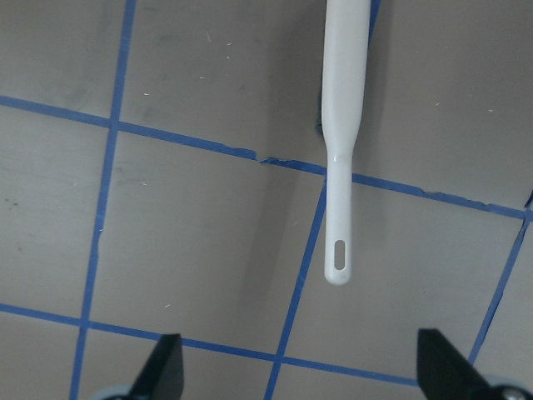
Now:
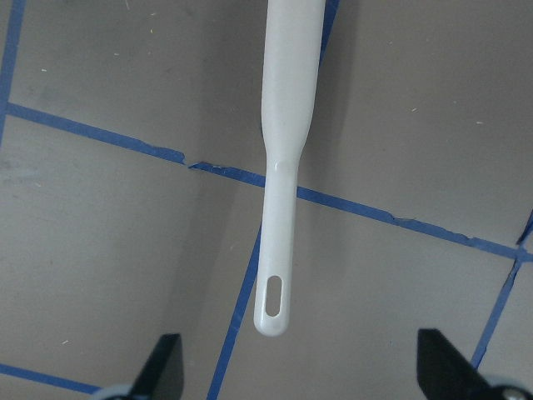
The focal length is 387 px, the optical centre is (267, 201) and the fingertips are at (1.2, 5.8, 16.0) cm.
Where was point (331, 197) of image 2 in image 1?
[373, 179]
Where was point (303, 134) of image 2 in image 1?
[355, 131]
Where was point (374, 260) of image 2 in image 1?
[409, 226]
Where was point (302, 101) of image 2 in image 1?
[354, 106]
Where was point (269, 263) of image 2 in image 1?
[335, 231]
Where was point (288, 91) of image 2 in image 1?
[343, 99]
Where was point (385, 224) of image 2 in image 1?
[416, 197]
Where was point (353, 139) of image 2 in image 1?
[389, 131]
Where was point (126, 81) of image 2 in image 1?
[209, 98]
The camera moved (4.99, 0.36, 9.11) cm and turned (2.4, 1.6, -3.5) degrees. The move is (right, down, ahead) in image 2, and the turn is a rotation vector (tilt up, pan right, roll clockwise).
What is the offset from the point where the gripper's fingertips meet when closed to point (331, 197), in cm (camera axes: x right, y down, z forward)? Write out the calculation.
Same point in image 1: (373, 179)
Lens distortion: small
With the camera's turn undone = (373, 179) rotated by (-2.4, -1.6, 3.5) degrees = (362, 201)
Shift in x = 362 - 331 = 31 px
Pixels from centre = 362 - 267 = 95 px
Depth = (focal length * move right - pixels from centre * move ahead) / shift = (387 * 4.99 - 95 * 9.11) / 31 = (1931.13 - 865.45) / 31 = 1065.68 / 31 = 34.4 cm
Right of the camera = (x - centre x) * depth / focal length = (331 - 267) * 34.4 / 387 = 5.7 cm
Down from the camera = (y - centre y) * depth / focal length = (197 - 201) * 34.4 / 387 = -0.4 cm
Offset = (right, down, depth) - fingertips = (5.7, -0.4, 34.4) - (1.2, 5.8, 16.0) = (4.5, -6.2, 18.4) cm
Between the fingers? no
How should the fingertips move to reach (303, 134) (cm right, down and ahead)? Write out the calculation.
Same point in image 1: (355, 131)
Lens distortion: small
With the camera's turn undone = (355, 131) rotated by (-2.4, -1.6, 3.5) degrees = (347, 153)
Shift in x = 347 - 303 = 44 px
Pixels from centre = 347 - 267 = 80 px
Depth = (focal length * move right - pixels from centre * move ahead) / shift = (387 * 4.99 - 80 * 9.11) / 44 = (1931.13 - 728.8) / 44 = 1202.33 / 44 = 27.3 cm
Right of the camera = (x - centre x) * depth / focal length = (303 - 267) * 27.3 / 387 = 2.5 cm
Down from the camera = (y - centre y) * depth / focal length = (134 - 201) * 27.3 / 387 = -4.7 cm
Offset = (right, down, depth) - fingertips = (2.5, -4.7, 27.3) - (1.2, 5.8, 16.0) = (1.3, -10.5, 11.3) cm
Between the fingers? no
